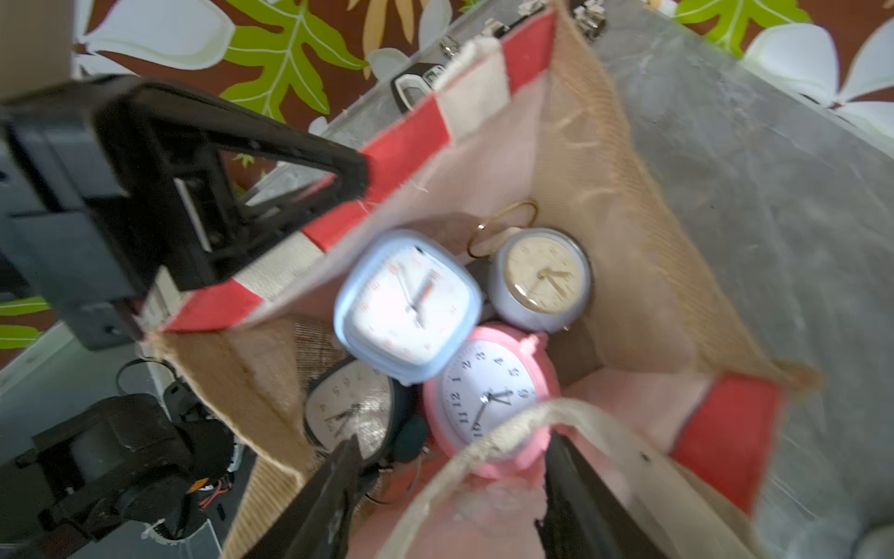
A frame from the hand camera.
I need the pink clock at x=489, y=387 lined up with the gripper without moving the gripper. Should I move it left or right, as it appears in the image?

left

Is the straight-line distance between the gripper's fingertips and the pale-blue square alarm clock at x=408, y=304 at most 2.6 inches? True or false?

false

